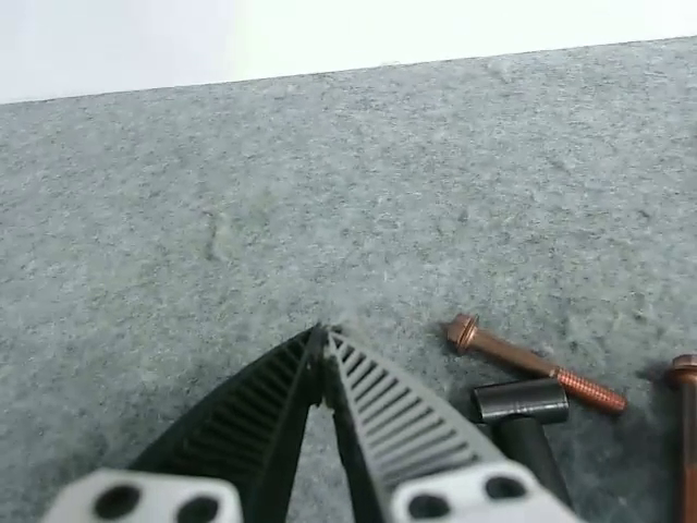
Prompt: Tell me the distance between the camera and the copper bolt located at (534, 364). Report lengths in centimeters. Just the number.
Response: 20.4

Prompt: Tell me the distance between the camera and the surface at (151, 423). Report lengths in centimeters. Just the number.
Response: 21.1

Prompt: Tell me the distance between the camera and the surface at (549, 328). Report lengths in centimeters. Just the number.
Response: 22.5

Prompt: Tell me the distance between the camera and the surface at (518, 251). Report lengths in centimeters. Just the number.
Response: 26.0

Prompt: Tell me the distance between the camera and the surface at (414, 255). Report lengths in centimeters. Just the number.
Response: 26.5

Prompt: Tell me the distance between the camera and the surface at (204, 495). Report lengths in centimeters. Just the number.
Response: 7.5

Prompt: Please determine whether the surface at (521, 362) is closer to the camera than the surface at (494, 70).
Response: yes

